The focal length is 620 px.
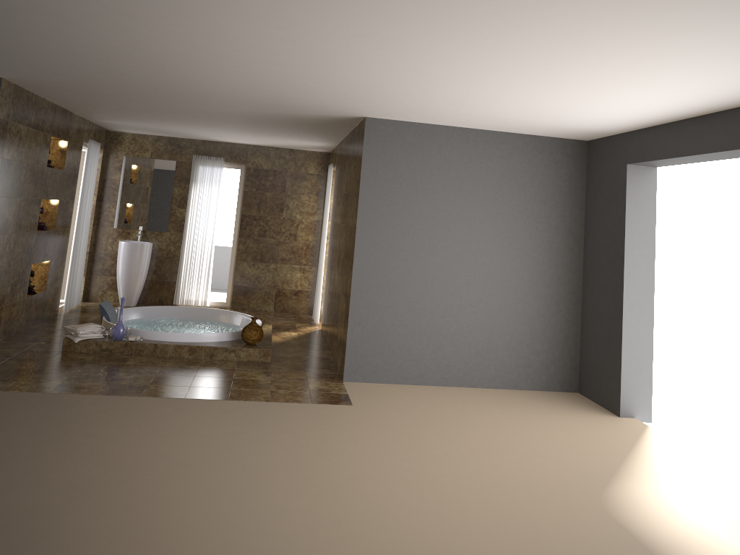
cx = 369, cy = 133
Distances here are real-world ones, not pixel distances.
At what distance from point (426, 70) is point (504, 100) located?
3.32 feet

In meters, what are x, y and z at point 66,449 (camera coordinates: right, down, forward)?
(-1.82, 1.89, 3.74)

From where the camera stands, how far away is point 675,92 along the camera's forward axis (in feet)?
13.5

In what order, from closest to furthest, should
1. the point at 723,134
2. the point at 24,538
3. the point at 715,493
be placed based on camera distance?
1. the point at 24,538
2. the point at 715,493
3. the point at 723,134

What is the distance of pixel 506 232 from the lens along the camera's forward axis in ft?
20.4

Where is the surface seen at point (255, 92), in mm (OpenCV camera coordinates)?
(-984, -352, 5364)

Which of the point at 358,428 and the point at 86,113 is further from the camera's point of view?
the point at 86,113

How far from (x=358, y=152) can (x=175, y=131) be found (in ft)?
11.6

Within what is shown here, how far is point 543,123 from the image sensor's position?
566 centimetres

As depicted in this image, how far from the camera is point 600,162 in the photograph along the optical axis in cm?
617

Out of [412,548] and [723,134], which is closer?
[412,548]

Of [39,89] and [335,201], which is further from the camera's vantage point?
[335,201]

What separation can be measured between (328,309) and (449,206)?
98.1 inches

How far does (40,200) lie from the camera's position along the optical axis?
690cm

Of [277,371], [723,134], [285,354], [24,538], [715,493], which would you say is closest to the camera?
[24,538]

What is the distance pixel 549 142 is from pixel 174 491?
4586 mm

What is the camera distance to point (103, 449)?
149 inches

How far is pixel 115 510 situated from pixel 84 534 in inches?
9.6

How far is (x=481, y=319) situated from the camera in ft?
19.9

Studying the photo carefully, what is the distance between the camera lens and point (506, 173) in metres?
6.29

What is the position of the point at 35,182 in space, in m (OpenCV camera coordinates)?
(-3.59, 0.52, 6.70)

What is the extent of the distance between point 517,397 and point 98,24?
4751 millimetres

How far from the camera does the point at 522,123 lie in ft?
19.0
